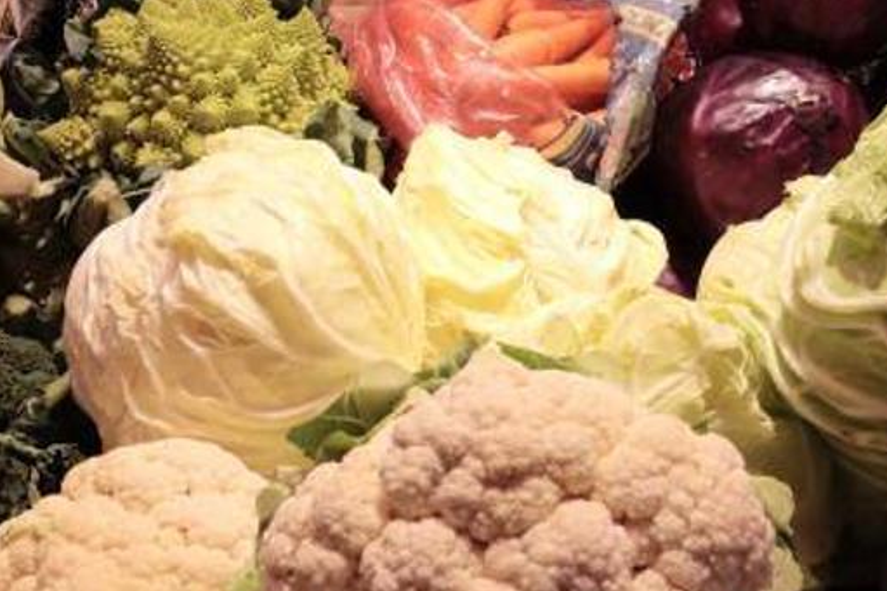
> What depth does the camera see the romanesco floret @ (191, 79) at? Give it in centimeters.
92.7 cm
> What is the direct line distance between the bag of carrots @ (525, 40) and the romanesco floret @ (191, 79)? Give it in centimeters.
21.1 cm
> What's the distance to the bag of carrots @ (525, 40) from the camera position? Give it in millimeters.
1025 mm
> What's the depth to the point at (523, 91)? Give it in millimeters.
986 mm
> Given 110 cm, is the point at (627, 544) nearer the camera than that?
Yes
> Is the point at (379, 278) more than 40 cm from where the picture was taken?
Yes
